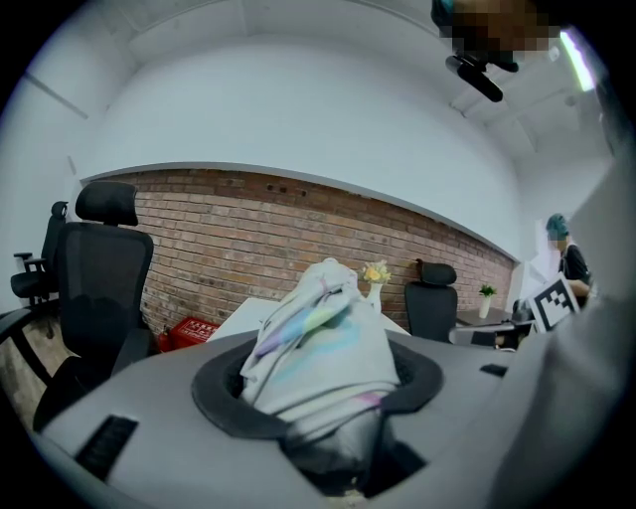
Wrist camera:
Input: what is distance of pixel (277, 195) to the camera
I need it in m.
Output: 0.806m
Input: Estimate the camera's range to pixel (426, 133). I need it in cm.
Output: 78.6cm
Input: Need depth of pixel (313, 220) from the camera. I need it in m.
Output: 0.835m
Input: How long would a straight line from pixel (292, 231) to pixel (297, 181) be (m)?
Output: 0.295m
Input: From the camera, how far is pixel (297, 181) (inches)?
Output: 32.2in
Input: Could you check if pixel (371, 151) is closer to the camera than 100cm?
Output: yes
